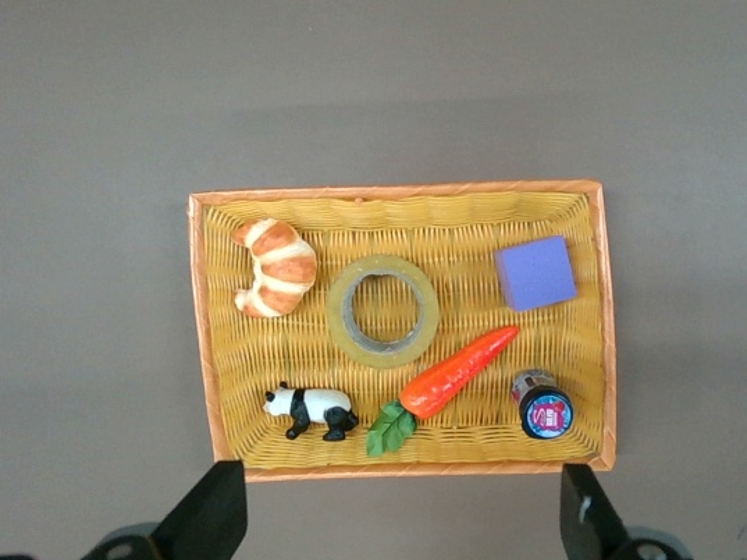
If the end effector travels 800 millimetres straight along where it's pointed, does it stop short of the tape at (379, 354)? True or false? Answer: false
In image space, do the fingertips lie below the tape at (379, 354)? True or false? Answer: True.
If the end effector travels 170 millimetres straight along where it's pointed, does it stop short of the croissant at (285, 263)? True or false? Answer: true
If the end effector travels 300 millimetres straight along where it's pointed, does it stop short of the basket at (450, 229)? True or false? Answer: true
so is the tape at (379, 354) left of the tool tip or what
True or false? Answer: true
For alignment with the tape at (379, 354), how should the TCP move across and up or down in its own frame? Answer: Move the gripper 48 millimetres to the left and 32 millimetres down.
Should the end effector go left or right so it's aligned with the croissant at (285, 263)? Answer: From what I can see, left.
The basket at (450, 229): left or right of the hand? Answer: Hmm, right.
